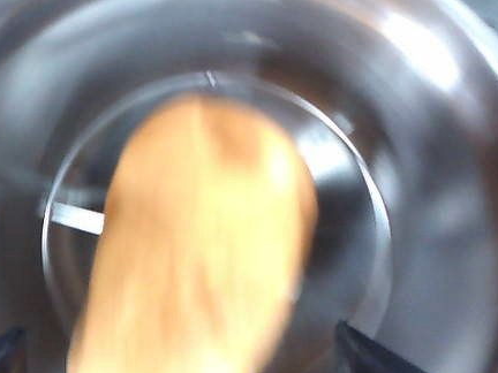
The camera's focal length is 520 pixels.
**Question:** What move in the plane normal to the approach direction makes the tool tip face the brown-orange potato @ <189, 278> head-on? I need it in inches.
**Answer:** right by 0.0 inches, then up by 0.5 inches

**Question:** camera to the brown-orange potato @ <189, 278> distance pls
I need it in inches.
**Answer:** approximately 5.1 inches

